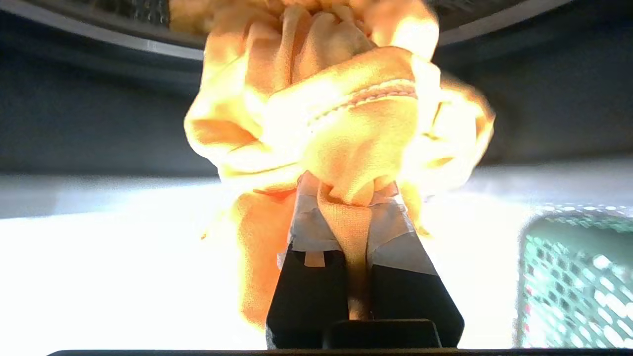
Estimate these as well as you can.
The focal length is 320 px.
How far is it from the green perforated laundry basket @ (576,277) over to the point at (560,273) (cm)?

2.5 cm.

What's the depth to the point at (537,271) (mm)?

577 mm.

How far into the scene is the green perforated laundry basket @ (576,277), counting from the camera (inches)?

20.8 in.

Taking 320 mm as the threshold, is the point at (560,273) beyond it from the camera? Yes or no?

Yes.

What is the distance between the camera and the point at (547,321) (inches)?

22.4 in.

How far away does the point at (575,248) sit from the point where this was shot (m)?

0.529 m.

